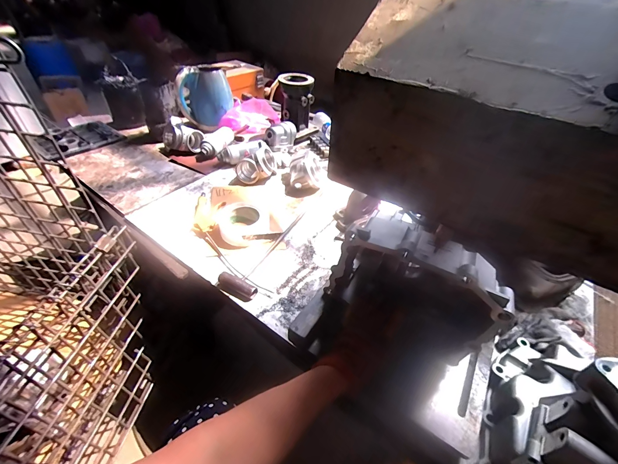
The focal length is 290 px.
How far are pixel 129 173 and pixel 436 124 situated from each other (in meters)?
0.94

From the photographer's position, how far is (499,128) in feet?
0.65

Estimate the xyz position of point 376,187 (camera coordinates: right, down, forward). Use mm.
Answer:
(66, -44, 287)

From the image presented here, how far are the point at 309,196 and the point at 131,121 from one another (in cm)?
80.6

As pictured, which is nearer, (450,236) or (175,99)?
(450,236)

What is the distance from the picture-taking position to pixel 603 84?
180 mm

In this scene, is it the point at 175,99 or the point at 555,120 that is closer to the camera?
the point at 555,120

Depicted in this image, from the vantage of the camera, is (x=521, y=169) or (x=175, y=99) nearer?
(x=521, y=169)

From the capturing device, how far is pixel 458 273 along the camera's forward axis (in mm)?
365

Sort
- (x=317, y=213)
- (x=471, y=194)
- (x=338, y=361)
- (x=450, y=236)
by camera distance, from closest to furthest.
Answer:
(x=471, y=194), (x=450, y=236), (x=338, y=361), (x=317, y=213)

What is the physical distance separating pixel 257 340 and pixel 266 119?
2.895 ft

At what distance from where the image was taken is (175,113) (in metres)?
1.10

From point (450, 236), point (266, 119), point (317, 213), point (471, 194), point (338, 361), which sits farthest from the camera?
point (266, 119)

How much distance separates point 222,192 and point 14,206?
0.46 meters

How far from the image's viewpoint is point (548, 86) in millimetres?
187

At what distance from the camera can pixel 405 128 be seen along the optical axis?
232mm

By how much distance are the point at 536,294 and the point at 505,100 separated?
55.8 centimetres

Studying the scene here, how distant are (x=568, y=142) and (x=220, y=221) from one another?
2.158 feet

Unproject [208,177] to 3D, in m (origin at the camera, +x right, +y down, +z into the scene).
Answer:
(-0.312, -0.170, 0.897)

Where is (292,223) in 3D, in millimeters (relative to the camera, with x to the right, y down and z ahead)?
(-44, -23, 759)

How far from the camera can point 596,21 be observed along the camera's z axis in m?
0.20

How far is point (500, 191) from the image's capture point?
8.77 inches

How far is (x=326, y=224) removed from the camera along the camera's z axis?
76.4cm
